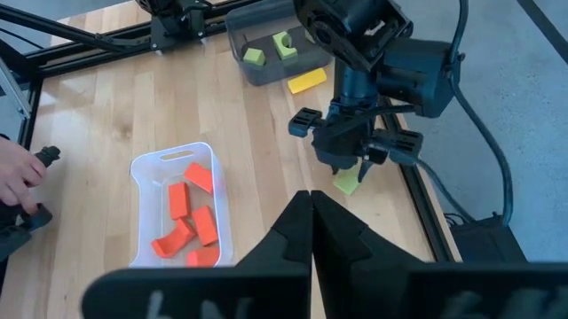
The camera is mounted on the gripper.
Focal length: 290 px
Q: How far does the camera sit from the point at x=122, y=230?
A) 51cm B) 106cm
A: A
Q: depth of the point at x=463, y=177
A) 124cm B) 528cm C) 60cm D) 256cm
A: A
Q: Which is further off, the point at x=535, y=159 or the point at x=74, y=266?
A) the point at x=74, y=266 B) the point at x=535, y=159
A: B
